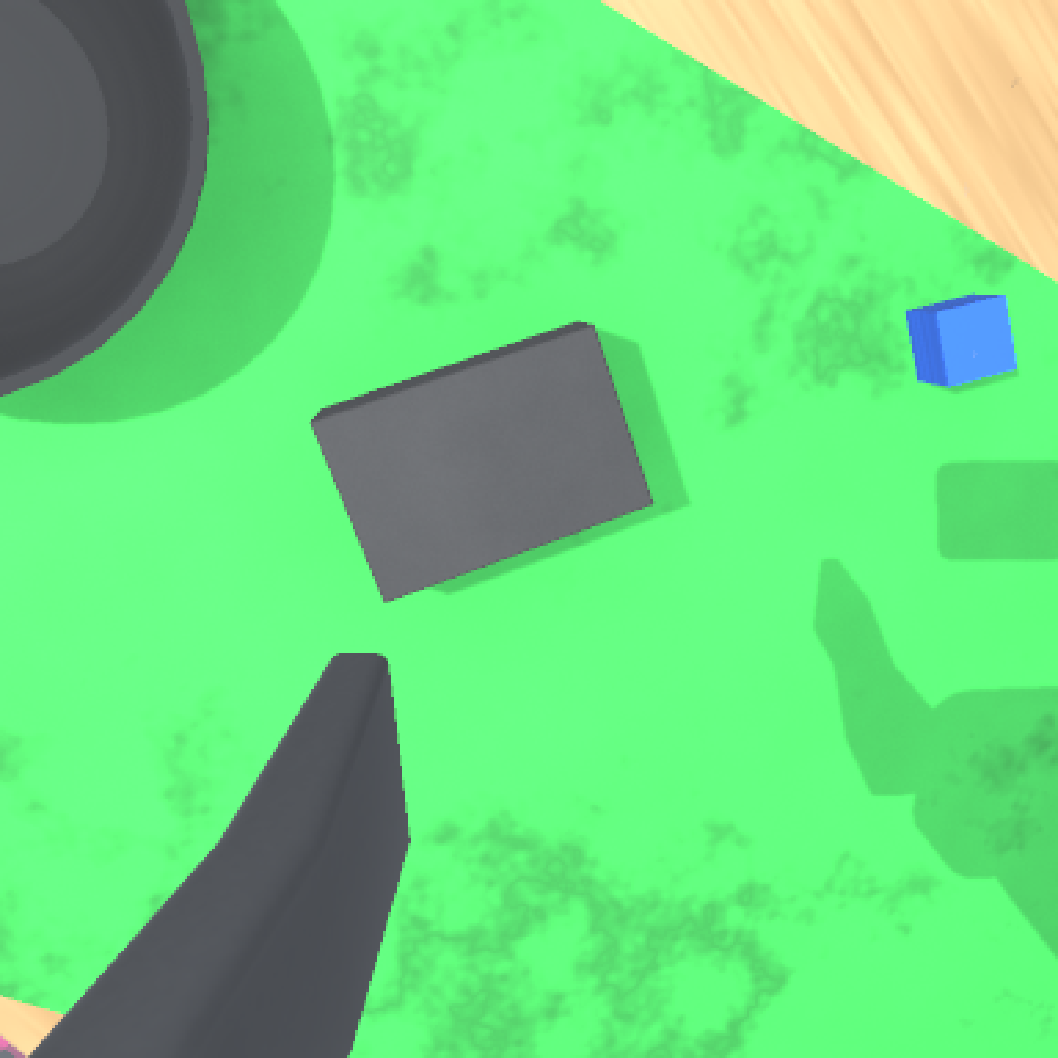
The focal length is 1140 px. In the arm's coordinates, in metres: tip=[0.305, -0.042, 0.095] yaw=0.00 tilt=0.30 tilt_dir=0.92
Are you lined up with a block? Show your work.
Block: at (483, 458)
Spot straight below the gripper: (547, 455)
Gap right in the image ~ -0.015 m
Gap up in the image ~ 0.000 m
Image right, in the arm's axes = (cos(yaw), sin(yaw)) = (cos(0.00), sin(0.00)) = (1.000, 0.000)
Image up, in the arm's axes = (-sin(yaw), cos(yaw)) = (0.000, 1.000)
Move = gap right * image right + gap up * image up = -0.015 * (1.000, 0.000) + 0.000 * (0.000, 1.000) = (-0.015, 0.000) m
New position = tip + move = (0.305, -0.042) + (-0.015, 0.000) = (0.290, -0.042) m
Distance to move = sqrt((-0.015)**2 + 0.000**2) = 0.015 m
Lined up (within 0.02 m)? 0.015 < 0.02, so yes
